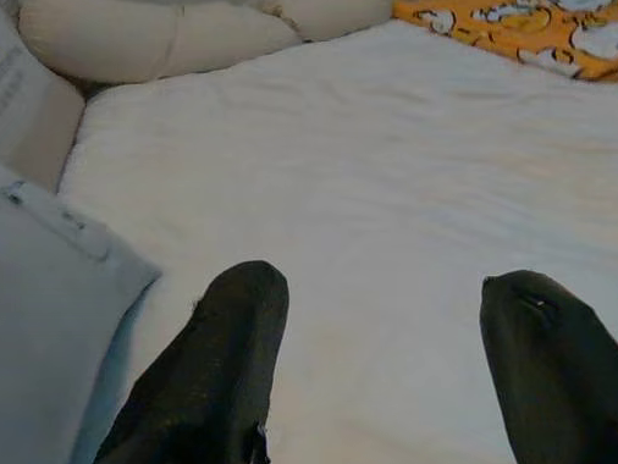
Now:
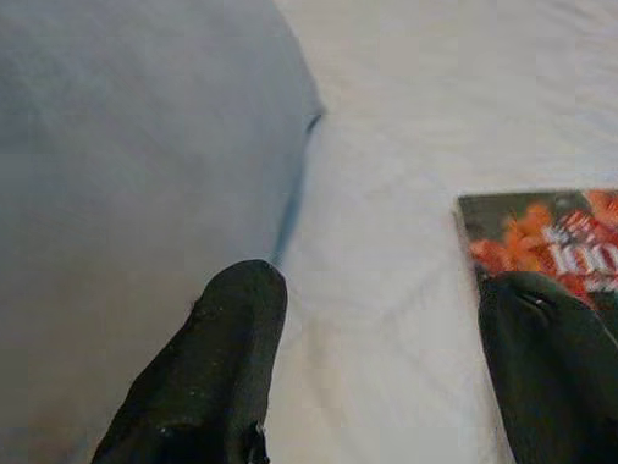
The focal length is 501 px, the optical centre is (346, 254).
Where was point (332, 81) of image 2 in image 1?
[168, 235]
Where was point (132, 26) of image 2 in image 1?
out of view
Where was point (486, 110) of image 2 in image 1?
[329, 232]
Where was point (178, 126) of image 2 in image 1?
out of view
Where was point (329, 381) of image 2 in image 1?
out of view
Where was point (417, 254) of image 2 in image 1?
hidden
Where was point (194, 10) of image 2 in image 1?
out of view
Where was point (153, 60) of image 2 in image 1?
out of view
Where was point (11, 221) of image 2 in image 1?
out of view
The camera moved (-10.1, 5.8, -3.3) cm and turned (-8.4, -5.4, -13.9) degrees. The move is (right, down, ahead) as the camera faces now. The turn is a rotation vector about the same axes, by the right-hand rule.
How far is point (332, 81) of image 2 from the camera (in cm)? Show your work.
Same point in image 1: (168, 235)
Lens distortion: small
Corrected for the turn = (168, 235) rotated by (8.4, 5.4, 13.9) degrees = (234, 126)
Disparity in x = 234 - 332 = -98 px
Pixels from centre = 234 - 346 = -112 px
Depth = (focal length * move right - pixels from centre * move ahead) / disparity = (501 * (-10.1) - (-112) * (-3.3)) / (-98) = (-5060.1 - 369.6) / (-98) = -5429.7 / (-98) = 55.4 cm
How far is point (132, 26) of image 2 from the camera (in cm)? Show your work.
Same point in image 1: out of view, so can't triangulate
Depth by eye ≈ 20.9 cm
